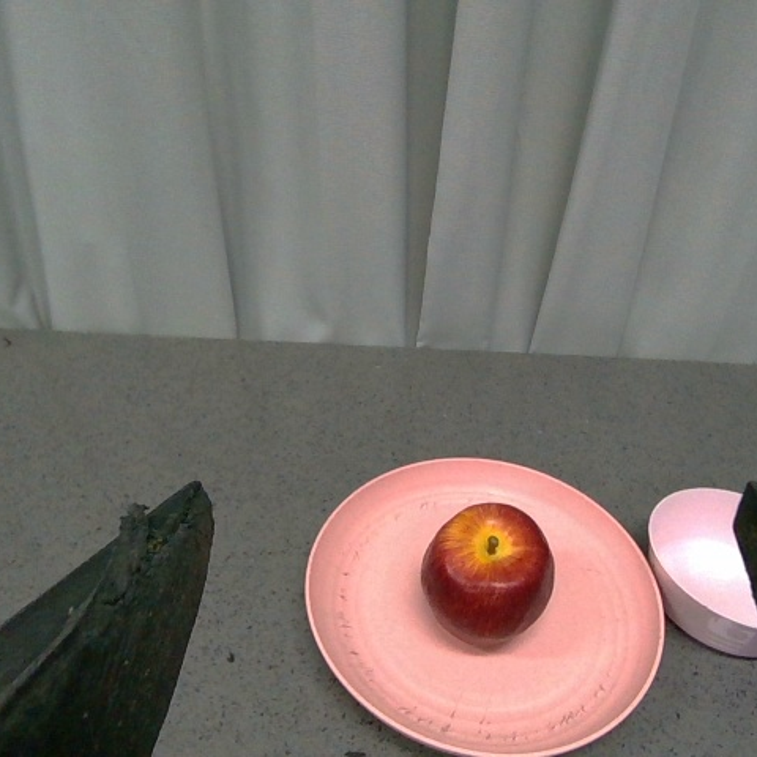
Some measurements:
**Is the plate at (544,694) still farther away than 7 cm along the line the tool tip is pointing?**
yes

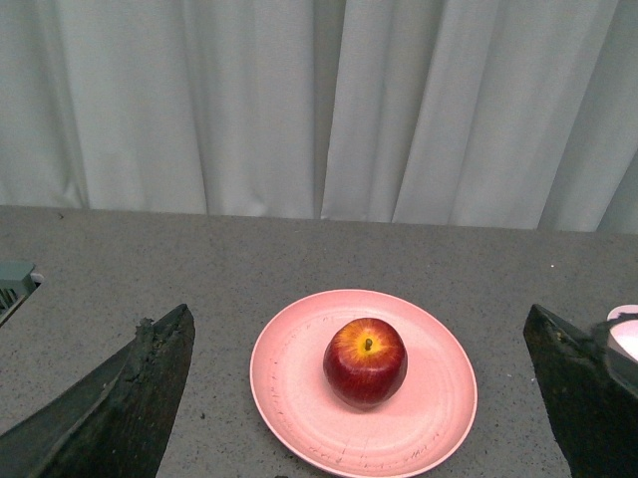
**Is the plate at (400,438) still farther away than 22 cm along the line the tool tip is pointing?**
no

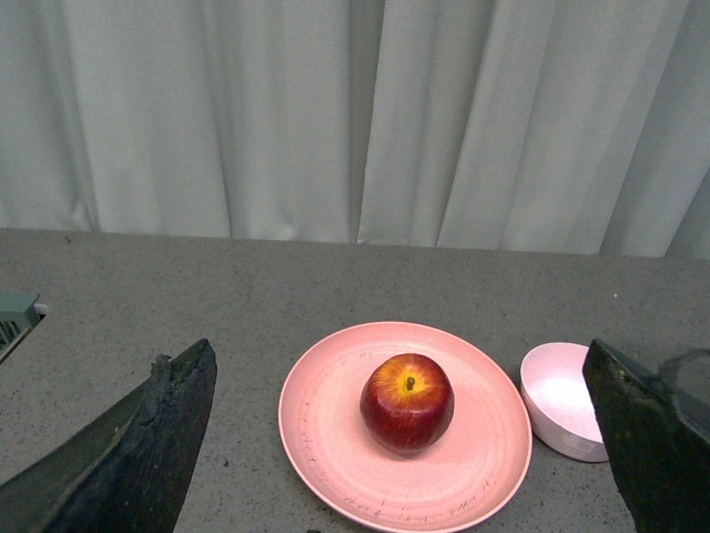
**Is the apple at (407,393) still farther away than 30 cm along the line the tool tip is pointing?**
no

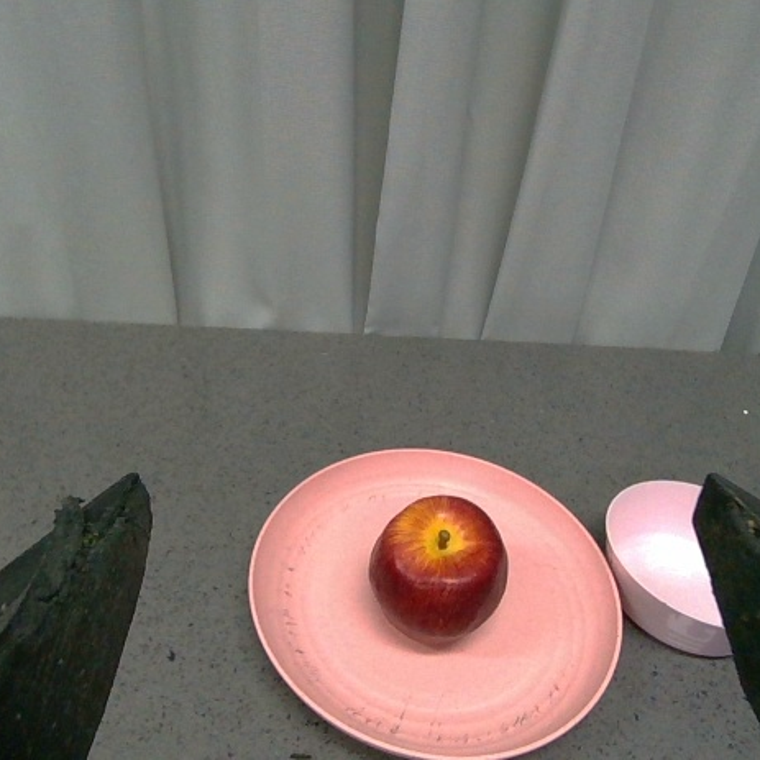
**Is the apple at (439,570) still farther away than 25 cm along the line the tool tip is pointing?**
no

